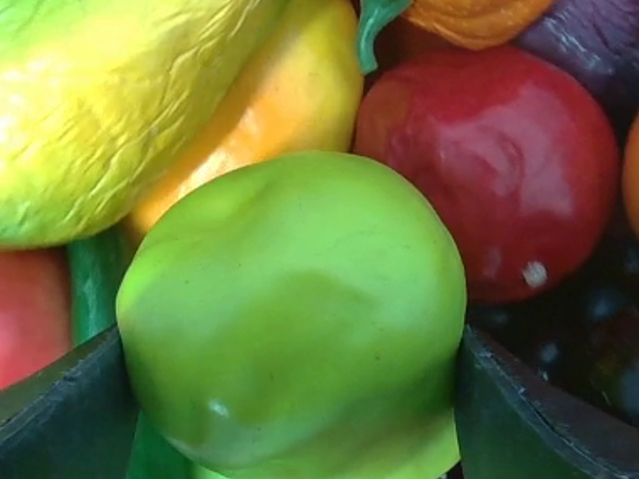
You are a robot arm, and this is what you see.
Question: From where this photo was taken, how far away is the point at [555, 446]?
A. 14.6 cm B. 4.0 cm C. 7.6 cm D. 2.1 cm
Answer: C

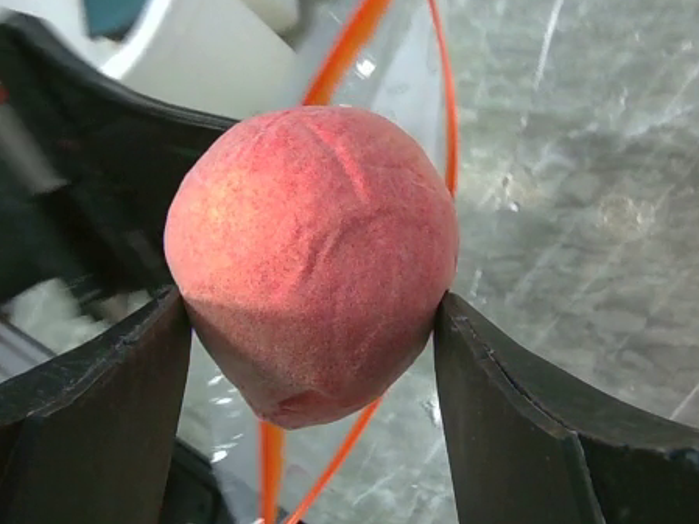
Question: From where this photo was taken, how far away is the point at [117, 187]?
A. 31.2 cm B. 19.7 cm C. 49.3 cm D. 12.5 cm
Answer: B

